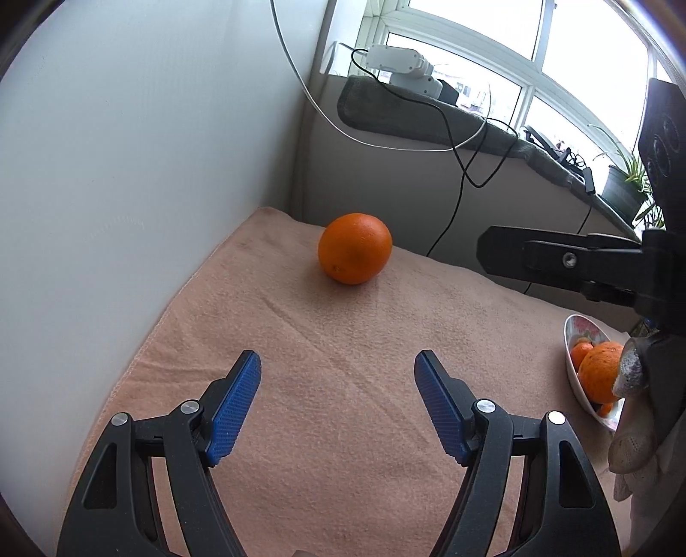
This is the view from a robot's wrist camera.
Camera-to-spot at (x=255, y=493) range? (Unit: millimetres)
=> The scene depth at the spot at (x=255, y=493) is 105 mm.
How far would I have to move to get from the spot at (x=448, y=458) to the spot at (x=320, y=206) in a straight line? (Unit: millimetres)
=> The direct distance between the spot at (x=448, y=458) and the spot at (x=320, y=206) works out to 413 mm.
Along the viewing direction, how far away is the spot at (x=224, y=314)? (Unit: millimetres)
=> From the lens, the spot at (x=224, y=314) is about 188 mm away.
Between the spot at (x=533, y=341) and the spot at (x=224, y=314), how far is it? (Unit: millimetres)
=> As the crow flies, the spot at (x=224, y=314) to the spot at (x=533, y=341) is 321 mm.
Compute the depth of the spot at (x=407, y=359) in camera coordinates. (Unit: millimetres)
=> The distance between the lens and the spot at (x=407, y=359) is 197 mm.
